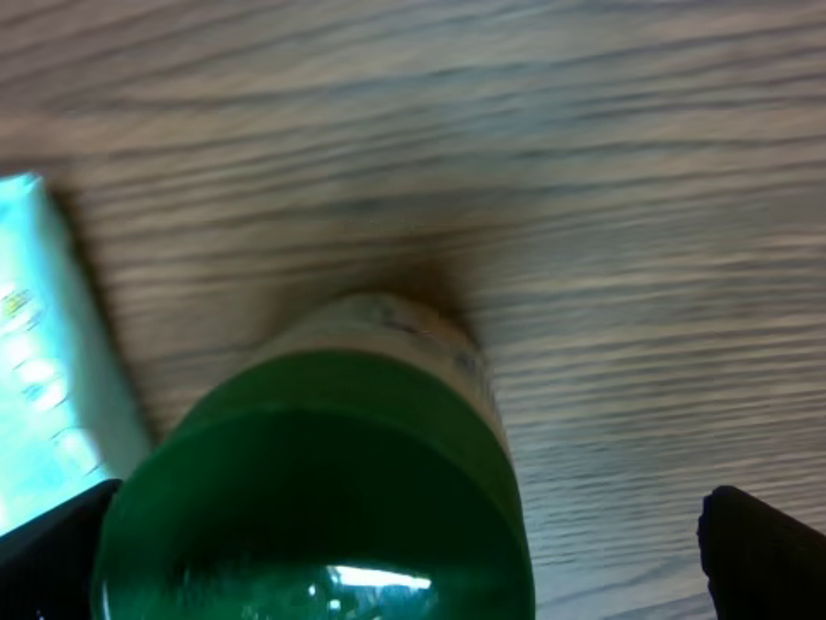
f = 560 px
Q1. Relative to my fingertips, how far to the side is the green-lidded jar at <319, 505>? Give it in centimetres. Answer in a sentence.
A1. In the left-right direction, the green-lidded jar at <319, 505> is displaced from the claw by 1.3 centimetres to the left.

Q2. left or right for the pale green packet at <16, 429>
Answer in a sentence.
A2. Relative to the end effector, the pale green packet at <16, 429> falls on the left.

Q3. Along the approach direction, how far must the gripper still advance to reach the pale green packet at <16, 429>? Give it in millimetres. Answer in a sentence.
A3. The along-axis distance from the fingertips to the pale green packet at <16, 429> works out to 40 millimetres.

